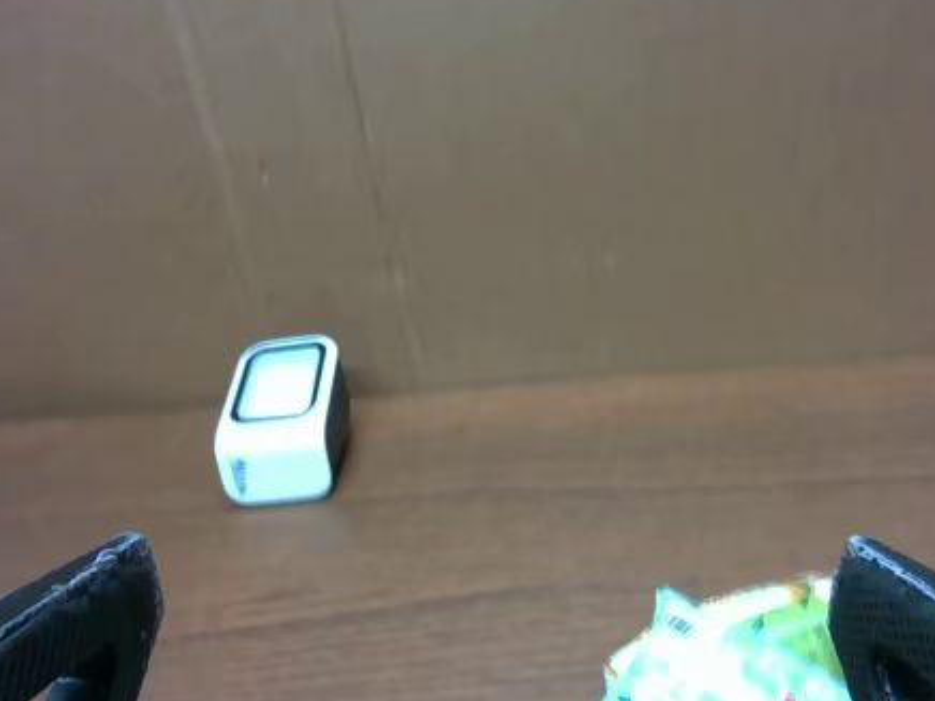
up-down alignment to the green packet, tool frame = Down: 183 mm.
end effector to the green packet axial = 139 mm.
